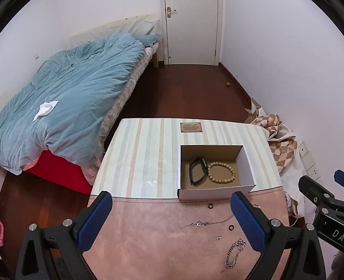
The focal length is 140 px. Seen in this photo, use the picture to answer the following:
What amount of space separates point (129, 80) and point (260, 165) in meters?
0.81

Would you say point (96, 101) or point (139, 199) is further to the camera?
point (96, 101)

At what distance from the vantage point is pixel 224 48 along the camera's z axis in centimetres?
180.8

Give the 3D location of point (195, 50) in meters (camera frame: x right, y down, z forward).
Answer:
(0.380, -1.468, 2.002)

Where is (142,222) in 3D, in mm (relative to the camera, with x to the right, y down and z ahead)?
(-69, 192, 294)

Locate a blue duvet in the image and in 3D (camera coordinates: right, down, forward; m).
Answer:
(63,103), at (-0.379, -0.136, 0.391)

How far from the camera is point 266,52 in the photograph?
86.5 centimetres

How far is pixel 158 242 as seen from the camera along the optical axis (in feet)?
0.85

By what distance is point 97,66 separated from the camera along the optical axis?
69.5 centimetres

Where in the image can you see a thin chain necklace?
(202,224)

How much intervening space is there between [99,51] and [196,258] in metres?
1.92

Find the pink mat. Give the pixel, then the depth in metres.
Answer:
[146,244], 0.257 metres

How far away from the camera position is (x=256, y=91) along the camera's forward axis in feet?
3.92

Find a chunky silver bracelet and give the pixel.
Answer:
[234,252]

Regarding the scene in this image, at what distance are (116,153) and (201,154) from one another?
0.26m

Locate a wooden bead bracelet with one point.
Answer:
(221, 173)

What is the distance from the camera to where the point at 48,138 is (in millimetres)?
335

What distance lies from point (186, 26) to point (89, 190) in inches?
92.54

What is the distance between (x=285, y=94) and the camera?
76.6 cm

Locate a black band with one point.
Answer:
(196, 170)

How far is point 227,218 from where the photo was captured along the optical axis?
0.29 m

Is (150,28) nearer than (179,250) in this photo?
No

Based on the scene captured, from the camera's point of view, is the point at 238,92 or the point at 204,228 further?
the point at 238,92
